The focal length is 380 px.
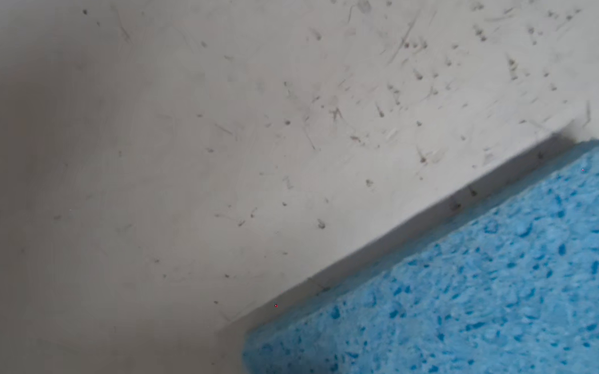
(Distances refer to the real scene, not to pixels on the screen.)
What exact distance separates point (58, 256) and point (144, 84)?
5.9 cm

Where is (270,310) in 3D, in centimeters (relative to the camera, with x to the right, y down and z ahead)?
(-1.0, 3.8, 12.2)

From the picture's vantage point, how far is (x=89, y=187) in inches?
4.73

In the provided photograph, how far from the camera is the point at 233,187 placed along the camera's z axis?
12.2cm

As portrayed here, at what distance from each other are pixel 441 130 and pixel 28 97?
130 millimetres

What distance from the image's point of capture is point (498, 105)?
0.410ft

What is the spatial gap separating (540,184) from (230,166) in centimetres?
9.0

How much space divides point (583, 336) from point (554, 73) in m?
0.074

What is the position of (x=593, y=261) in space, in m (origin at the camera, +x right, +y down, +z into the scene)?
(0.083, 0.020, 0.112)

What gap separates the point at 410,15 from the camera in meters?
0.124

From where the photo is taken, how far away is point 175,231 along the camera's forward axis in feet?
0.398

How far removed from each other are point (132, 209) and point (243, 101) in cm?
4.8

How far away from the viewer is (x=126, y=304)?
12.1 centimetres

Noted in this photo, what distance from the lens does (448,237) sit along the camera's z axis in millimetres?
111

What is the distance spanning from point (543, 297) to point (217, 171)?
0.335 feet

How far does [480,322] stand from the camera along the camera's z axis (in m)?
0.111

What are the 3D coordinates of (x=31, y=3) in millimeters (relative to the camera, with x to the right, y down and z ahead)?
(-84, -53, 120)

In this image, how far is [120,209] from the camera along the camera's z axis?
0.121 m
